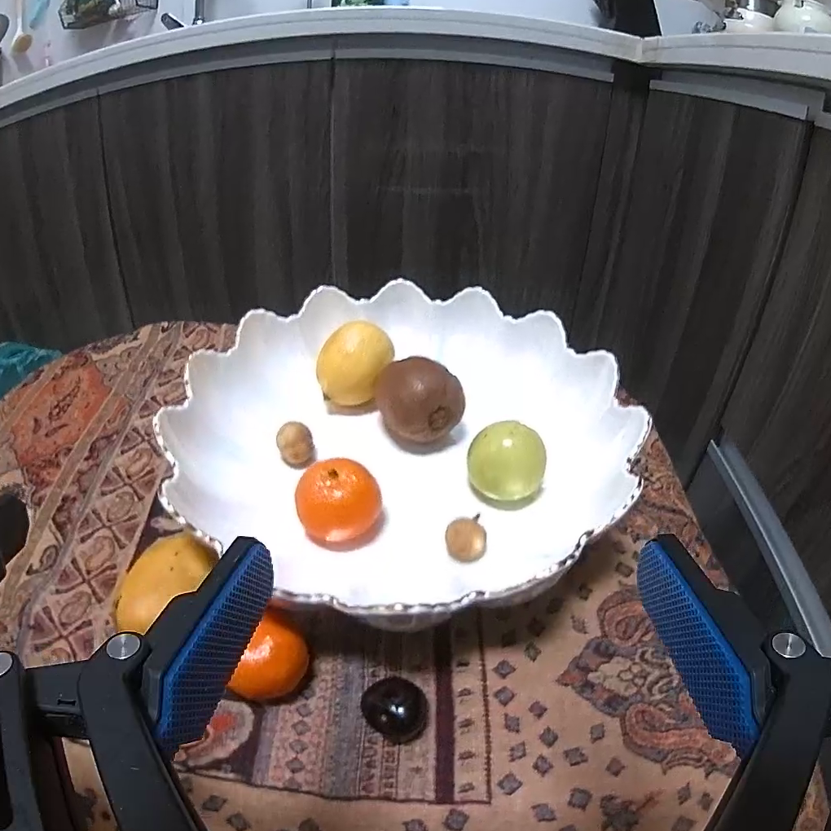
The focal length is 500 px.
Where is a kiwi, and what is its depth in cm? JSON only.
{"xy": [419, 401], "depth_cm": 31.0}
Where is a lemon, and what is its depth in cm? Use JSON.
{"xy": [353, 362], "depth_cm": 33.6}
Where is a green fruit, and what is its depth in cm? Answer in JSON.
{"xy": [505, 463], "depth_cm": 28.2}
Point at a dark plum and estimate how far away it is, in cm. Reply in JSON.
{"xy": [393, 710], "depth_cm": 18.0}
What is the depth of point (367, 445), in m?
0.34
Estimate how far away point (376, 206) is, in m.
0.70
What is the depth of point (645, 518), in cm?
30.0
